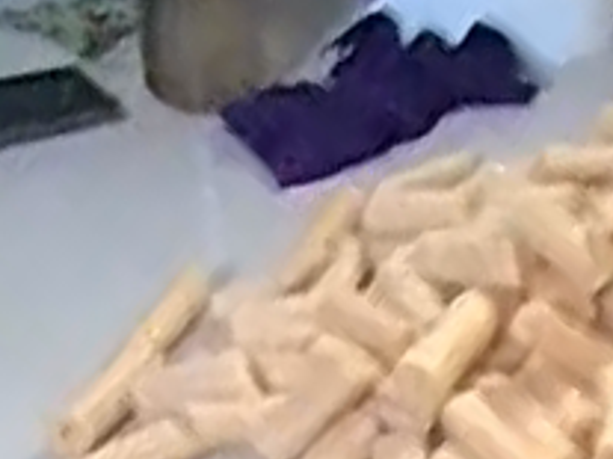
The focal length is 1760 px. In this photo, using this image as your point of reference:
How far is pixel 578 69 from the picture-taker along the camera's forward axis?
1.01m

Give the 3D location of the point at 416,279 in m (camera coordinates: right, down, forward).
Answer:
(0.045, 0.021, 0.728)

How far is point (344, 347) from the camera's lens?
70.9 centimetres

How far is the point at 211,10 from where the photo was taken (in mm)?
968

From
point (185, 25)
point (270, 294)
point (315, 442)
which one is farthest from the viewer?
point (185, 25)

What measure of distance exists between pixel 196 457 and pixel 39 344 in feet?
1.23

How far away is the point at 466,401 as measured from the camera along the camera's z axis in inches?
27.03

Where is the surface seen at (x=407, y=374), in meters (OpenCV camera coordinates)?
(0.039, 0.057, 0.690)

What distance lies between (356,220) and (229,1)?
212 mm

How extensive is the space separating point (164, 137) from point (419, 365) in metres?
0.33

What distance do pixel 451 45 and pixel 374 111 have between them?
0.190 ft

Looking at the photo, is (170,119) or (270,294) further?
(170,119)

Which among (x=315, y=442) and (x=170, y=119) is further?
(x=170, y=119)

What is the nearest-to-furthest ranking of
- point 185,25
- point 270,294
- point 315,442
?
point 315,442 → point 270,294 → point 185,25

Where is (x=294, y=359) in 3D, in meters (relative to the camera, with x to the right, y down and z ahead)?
(-0.005, 0.053, 0.726)

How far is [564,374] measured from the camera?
708 millimetres

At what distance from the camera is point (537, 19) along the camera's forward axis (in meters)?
1.01

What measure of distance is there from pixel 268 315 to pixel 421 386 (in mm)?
107

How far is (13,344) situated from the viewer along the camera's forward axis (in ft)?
3.45

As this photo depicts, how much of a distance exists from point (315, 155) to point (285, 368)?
11.39 inches

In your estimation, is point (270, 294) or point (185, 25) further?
point (185, 25)

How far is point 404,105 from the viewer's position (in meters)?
1.00

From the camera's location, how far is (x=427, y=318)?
0.71 meters
